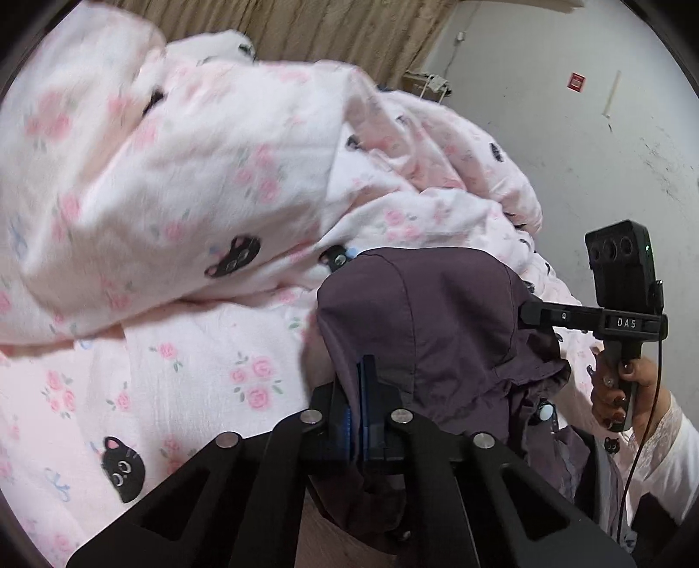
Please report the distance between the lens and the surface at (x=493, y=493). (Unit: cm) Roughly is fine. About 4 centimetres from the camera.
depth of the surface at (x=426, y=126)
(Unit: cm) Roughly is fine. 27 centimetres.
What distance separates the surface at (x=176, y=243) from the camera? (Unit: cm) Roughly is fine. The surface at (x=176, y=243) sits about 9 centimetres away.
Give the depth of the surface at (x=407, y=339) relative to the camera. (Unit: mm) Somewhere near 122 millimetres.
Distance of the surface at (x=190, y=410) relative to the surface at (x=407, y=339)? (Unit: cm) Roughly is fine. The distance is about 11 centimetres.
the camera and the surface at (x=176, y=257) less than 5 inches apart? yes
